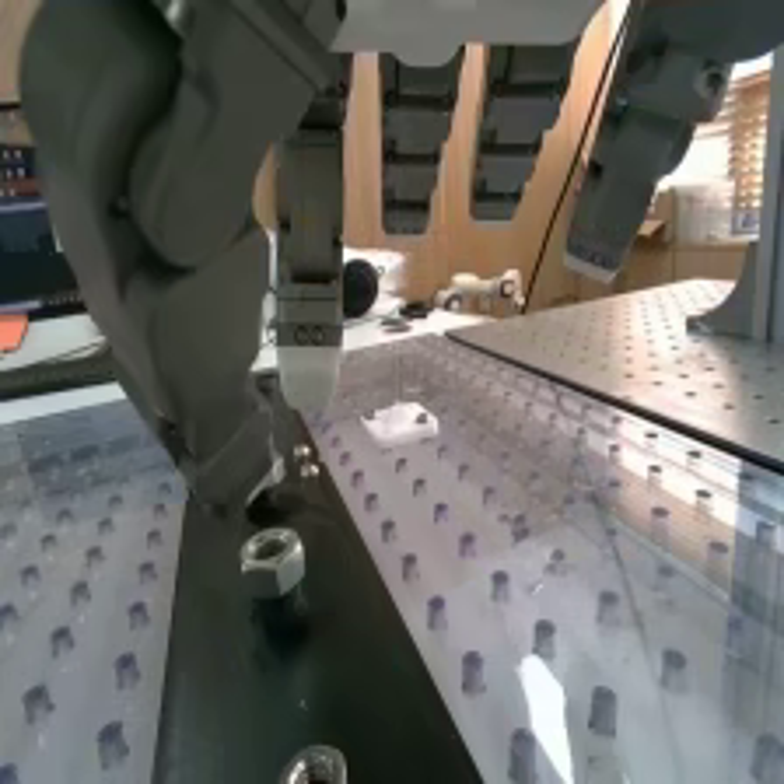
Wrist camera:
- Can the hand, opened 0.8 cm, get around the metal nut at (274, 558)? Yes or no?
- No
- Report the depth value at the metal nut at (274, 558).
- About 15.6 cm
